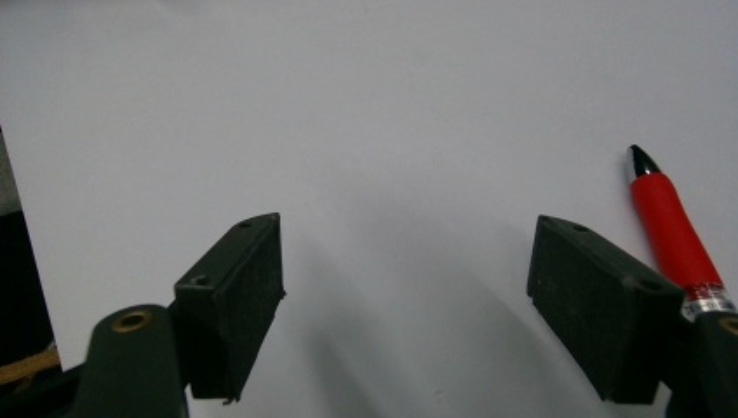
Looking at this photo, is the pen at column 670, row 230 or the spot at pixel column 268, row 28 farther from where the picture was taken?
The spot at pixel column 268, row 28.
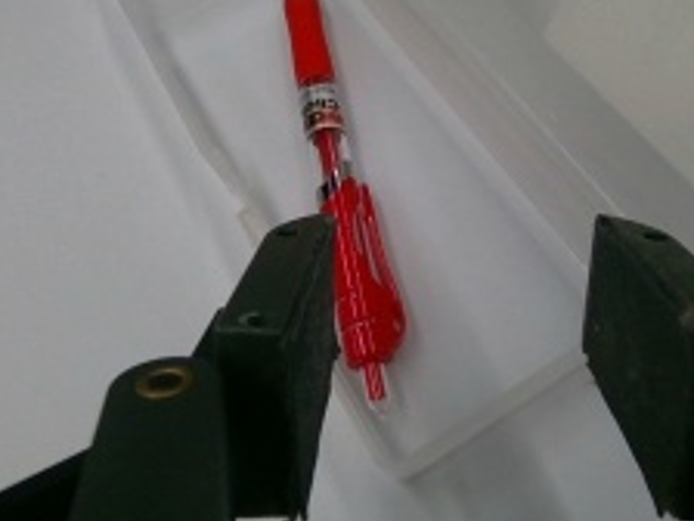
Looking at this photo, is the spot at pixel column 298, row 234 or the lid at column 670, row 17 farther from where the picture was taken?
The lid at column 670, row 17.
